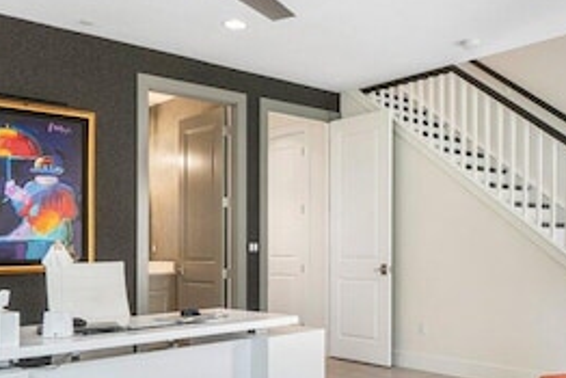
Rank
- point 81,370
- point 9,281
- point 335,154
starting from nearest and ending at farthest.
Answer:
1. point 81,370
2. point 9,281
3. point 335,154

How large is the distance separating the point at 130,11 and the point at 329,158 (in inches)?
107

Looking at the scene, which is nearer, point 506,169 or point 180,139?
point 506,169

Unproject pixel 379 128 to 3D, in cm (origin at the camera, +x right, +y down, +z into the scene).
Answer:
(94, -56, 611)

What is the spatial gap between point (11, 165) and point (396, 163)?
3293 mm

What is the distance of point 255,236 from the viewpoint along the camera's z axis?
5786mm

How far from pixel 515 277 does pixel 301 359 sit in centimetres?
237

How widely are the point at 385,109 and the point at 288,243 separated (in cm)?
184

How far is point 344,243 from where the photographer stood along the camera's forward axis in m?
6.42

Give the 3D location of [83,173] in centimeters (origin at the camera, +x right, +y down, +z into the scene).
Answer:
(-141, -8, 485)

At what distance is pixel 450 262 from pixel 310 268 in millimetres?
1706

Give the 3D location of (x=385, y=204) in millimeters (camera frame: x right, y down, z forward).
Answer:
(990, 156, 6011)

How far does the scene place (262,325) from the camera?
11.6 feet

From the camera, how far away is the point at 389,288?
590 cm

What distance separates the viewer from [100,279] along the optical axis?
3.20 metres

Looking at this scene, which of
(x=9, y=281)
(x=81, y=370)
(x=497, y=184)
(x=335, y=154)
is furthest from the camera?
(x=335, y=154)

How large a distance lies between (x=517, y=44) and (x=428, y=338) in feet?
8.72

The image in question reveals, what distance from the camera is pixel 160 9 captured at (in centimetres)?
444

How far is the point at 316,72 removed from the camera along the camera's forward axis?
5.88m

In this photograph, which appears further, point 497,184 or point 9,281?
point 497,184

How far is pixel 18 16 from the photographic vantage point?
4.69 meters

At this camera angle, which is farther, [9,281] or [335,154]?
[335,154]

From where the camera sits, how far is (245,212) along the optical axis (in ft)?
18.8
